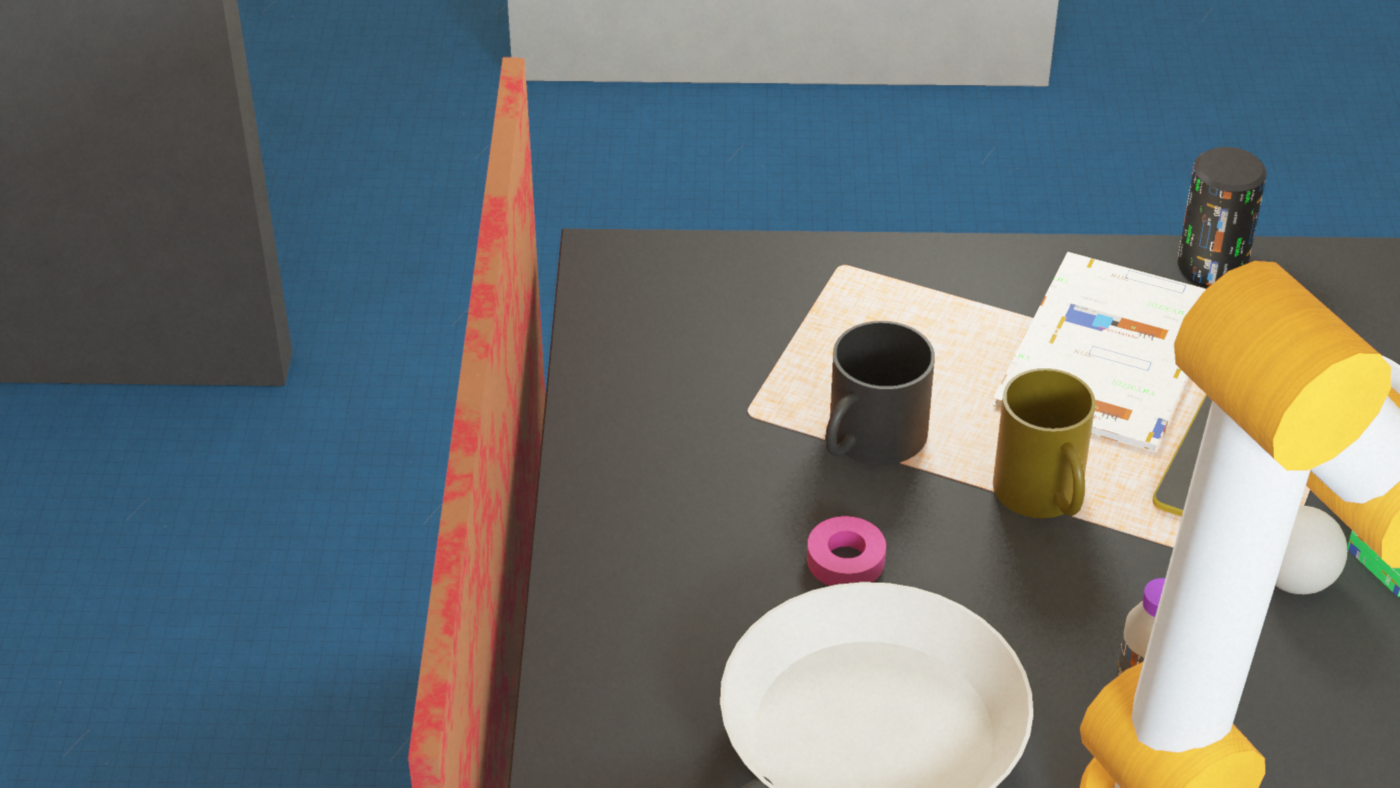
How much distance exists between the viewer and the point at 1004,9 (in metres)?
3.448

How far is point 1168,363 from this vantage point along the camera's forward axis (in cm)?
217.9

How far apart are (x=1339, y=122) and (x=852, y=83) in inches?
27.79

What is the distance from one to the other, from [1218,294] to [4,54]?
1.682 meters

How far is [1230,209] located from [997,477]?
364mm

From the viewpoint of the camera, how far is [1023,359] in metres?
2.183

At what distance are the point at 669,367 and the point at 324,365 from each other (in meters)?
1.018

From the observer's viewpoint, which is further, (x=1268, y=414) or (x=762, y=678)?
(x=762, y=678)

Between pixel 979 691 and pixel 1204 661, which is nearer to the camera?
pixel 1204 661

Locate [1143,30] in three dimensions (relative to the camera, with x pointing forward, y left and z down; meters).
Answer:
(3.649, -0.672, -0.551)

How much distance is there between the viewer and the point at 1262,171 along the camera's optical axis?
7.230 ft

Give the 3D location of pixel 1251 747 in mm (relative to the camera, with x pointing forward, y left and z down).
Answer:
(1717, -393, 252)

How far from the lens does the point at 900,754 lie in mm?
1862

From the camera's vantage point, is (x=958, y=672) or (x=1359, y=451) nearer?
(x=1359, y=451)

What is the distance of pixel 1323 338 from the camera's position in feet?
4.799

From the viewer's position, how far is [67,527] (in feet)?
9.486

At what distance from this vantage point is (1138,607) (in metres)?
1.842
